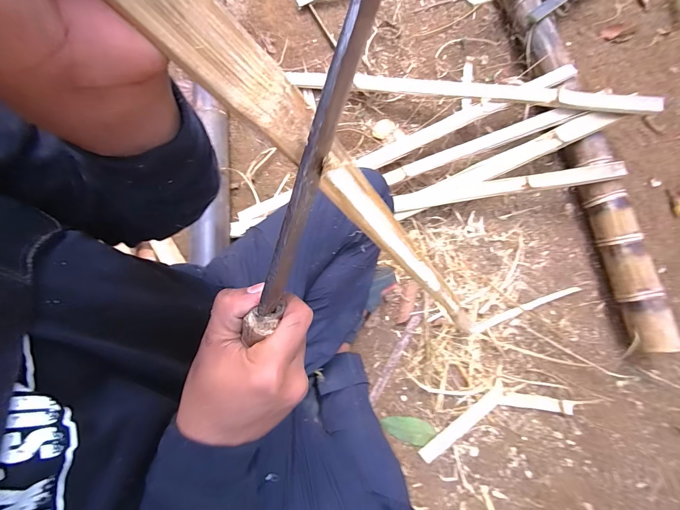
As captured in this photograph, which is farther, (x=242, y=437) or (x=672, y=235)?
(x=672, y=235)

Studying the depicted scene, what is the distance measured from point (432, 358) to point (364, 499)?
0.30m

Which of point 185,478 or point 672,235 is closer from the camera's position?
point 185,478

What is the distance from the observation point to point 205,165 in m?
0.20

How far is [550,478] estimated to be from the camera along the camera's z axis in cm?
66.3

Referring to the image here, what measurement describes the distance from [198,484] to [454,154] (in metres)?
0.79

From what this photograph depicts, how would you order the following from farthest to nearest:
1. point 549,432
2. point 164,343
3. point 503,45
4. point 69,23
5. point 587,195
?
1. point 503,45
2. point 587,195
3. point 549,432
4. point 164,343
5. point 69,23

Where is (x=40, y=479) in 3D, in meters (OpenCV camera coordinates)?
(-0.147, 0.110, 0.158)

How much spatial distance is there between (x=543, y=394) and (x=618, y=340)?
0.723 feet

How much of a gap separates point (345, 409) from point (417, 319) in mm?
255

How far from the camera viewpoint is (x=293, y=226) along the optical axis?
0.18 m

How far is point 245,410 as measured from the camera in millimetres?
205

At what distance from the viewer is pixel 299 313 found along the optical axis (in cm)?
21.5

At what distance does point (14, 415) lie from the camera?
0.15m

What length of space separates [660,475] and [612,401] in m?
0.15

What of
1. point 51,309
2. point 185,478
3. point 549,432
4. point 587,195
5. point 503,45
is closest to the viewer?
point 51,309

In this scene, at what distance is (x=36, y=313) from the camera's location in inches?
6.85

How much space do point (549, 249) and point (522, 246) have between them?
2.52 inches

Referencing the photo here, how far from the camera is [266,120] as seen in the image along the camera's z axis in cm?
15.5

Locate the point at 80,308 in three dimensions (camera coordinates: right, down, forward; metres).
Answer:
(-0.161, 0.033, 0.200)

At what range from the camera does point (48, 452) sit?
160 mm

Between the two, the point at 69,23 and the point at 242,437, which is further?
the point at 242,437

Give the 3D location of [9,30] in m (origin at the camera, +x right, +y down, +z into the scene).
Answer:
(-0.089, -0.060, 0.086)
